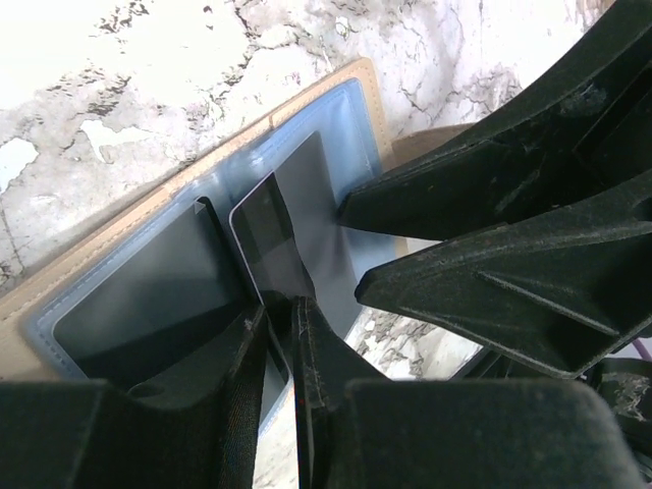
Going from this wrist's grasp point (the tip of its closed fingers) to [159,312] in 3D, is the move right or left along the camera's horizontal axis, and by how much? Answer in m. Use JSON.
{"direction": "left", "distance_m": 0.030}

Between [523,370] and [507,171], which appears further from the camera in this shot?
[523,370]

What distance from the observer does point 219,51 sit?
0.403 ft

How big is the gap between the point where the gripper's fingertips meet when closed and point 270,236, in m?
0.023

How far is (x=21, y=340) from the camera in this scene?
3.56 inches

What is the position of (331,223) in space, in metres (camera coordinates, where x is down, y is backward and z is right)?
(-0.008, -0.172, 0.002)

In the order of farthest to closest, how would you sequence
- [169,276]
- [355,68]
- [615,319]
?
[355,68] > [615,319] > [169,276]

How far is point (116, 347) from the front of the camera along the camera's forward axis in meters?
0.109

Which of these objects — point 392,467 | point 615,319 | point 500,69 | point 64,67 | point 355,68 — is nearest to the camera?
point 392,467

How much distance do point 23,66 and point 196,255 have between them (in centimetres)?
6.0

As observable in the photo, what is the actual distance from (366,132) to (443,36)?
8.6 cm

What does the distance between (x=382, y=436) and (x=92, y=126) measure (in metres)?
0.099

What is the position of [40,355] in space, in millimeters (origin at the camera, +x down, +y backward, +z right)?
(25, -94, -64)

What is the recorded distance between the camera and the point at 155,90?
0.361 ft

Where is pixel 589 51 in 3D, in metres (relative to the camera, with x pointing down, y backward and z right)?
(-0.065, -0.154, 0.089)

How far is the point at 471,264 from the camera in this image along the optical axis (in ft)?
0.427

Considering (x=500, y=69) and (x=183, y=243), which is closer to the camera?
(x=183, y=243)

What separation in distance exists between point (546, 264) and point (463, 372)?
0.795 feet

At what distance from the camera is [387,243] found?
8.24 inches

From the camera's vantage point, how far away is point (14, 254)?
0.091 meters

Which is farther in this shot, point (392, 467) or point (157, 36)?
point (157, 36)

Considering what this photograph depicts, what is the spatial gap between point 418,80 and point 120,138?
0.501 ft

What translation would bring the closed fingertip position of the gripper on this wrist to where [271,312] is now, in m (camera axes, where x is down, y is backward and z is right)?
(0.003, -0.001, -0.003)

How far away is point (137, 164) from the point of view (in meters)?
0.110

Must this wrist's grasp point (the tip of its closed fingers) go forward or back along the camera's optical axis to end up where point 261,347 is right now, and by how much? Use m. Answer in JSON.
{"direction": "back", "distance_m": 0.022}

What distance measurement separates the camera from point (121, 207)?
109 millimetres

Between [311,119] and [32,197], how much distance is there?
0.299 feet
